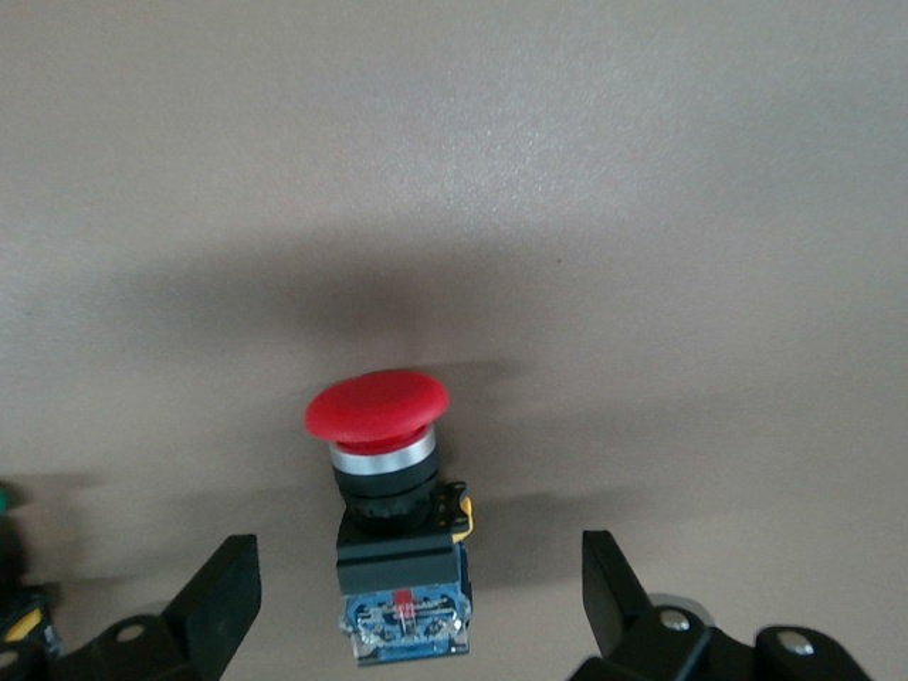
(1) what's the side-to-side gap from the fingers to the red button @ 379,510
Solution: 0.011 meters left
